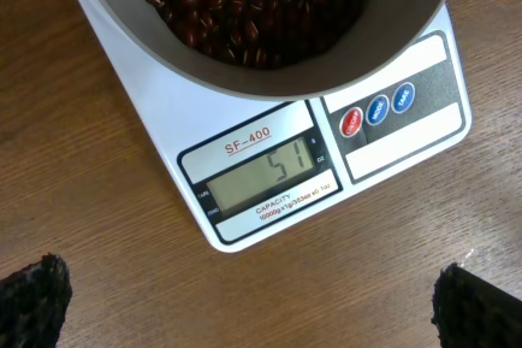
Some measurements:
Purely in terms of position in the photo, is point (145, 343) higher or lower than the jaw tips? lower
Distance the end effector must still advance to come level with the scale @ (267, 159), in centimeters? approximately 9.8 centimeters
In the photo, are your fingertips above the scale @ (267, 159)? no
